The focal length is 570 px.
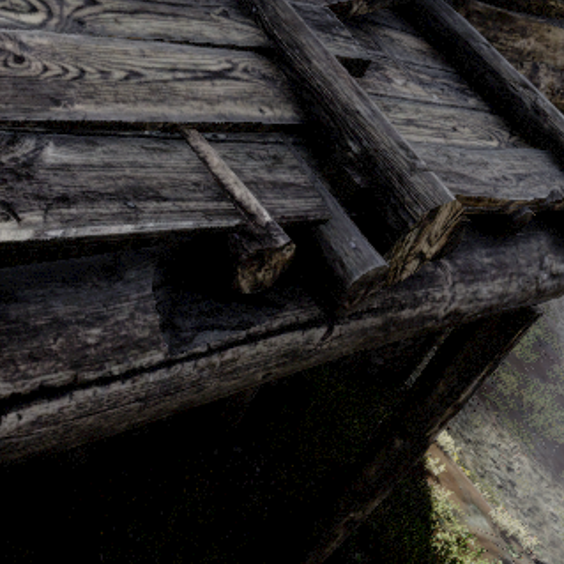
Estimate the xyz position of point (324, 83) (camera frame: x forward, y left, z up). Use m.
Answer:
(2.56, -0.15, 0.81)

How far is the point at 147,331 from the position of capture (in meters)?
1.72

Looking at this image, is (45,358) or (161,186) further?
(161,186)

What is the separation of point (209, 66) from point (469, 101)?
2.35 meters

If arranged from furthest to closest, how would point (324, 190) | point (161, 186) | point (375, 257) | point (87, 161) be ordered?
point (324, 190) > point (375, 257) > point (161, 186) > point (87, 161)

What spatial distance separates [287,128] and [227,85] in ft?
0.99

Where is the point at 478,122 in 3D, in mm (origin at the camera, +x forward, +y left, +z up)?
(3925, -1168, 955)

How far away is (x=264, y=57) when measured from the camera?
264 centimetres

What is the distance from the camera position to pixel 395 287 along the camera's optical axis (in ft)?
8.80

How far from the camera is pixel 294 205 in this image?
7.07 feet

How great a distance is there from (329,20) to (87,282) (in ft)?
7.01

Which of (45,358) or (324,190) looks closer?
(45,358)

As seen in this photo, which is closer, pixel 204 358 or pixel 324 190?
pixel 204 358

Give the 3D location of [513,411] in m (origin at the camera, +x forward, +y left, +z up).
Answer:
(15.79, -5.92, -3.50)

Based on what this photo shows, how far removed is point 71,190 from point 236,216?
1.84 ft

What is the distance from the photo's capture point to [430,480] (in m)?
8.68

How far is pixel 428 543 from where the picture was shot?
7528 mm

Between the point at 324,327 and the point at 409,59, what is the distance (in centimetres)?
244

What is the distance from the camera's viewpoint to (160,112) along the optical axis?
1994 millimetres

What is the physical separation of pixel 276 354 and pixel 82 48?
128cm

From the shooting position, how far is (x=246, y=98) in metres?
2.36

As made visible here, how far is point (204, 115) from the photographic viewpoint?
6.99 ft

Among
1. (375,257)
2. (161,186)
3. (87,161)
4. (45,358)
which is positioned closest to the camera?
(45,358)
